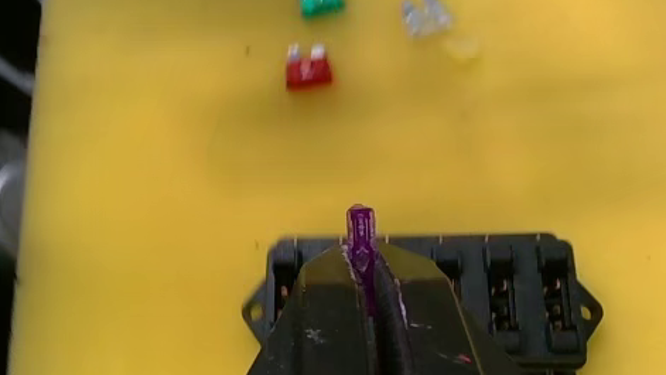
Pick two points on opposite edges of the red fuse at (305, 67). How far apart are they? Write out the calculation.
Physical size ≈ 1.7 cm
Edge pixels: (286, 67), (330, 67)
Size in pixels = 330 - 286 = 44 px
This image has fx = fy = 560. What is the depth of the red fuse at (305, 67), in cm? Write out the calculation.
Depth = focal length × physical size / size in pixels = 560 × 1.7 / 44 = 21.6 cm
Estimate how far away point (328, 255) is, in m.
0.09
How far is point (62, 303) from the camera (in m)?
0.20
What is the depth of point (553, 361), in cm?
14.7
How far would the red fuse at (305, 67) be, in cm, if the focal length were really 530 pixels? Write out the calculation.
Depth = focal length × physical size / size in pixels = 530 × 1.7 / 44 = 20.5 cm
